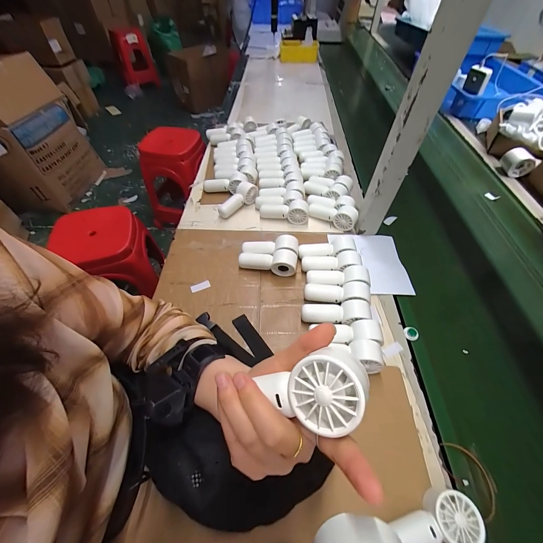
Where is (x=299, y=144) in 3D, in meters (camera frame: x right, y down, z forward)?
(0.084, -0.377, 0.741)

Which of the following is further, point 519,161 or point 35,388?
point 519,161

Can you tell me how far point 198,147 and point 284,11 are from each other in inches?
62.40

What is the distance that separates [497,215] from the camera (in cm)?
63.7

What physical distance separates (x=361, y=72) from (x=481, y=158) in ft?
4.252

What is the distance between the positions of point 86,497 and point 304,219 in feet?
1.707

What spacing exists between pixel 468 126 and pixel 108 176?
214.9 cm

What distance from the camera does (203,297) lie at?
0.461m

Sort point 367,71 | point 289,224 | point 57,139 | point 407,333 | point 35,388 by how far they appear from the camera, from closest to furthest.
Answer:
point 35,388 → point 407,333 → point 289,224 → point 57,139 → point 367,71

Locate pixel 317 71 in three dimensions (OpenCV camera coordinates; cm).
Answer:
(22.8, -99.8, 124.8)

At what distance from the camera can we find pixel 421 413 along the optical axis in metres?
0.352

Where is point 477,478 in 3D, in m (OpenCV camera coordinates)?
(0.260, 0.261, 0.314)

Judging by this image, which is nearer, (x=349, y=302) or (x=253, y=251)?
(x=349, y=302)

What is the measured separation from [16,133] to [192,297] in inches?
61.17

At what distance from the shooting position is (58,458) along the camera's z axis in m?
0.163

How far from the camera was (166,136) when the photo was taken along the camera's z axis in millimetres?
1278

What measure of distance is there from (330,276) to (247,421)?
1.079 ft

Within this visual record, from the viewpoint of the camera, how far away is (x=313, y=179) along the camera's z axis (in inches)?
25.02

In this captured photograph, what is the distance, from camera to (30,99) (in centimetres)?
137.1

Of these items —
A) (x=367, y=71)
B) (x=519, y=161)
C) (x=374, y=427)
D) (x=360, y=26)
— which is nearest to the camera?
(x=374, y=427)

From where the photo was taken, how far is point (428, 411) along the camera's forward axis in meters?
0.355

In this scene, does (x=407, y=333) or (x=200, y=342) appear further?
(x=407, y=333)

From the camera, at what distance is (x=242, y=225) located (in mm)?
570
